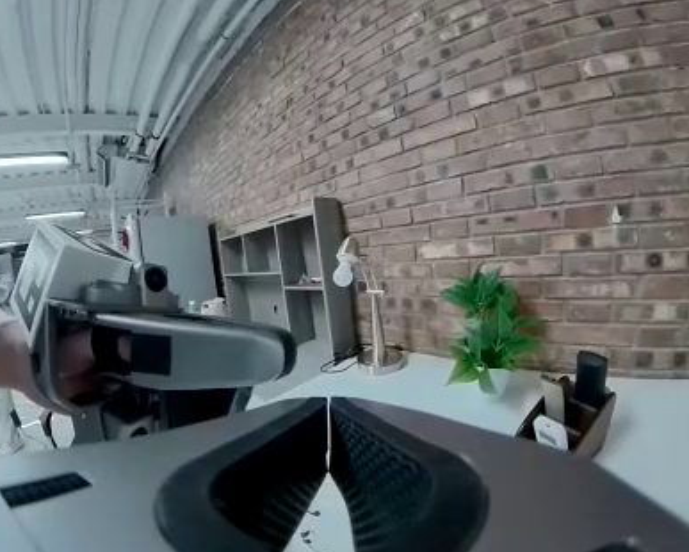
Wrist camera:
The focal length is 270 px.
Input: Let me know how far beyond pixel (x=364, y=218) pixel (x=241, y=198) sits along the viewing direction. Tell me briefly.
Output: Around 0.60m, I think.
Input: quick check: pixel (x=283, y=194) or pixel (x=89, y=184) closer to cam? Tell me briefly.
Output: pixel (x=283, y=194)
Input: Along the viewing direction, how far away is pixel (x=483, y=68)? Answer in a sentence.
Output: That's 0.60m.
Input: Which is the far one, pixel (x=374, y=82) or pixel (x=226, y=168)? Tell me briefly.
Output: Farther: pixel (x=226, y=168)
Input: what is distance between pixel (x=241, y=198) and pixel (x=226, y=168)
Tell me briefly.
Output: Around 0.30m, point to point.
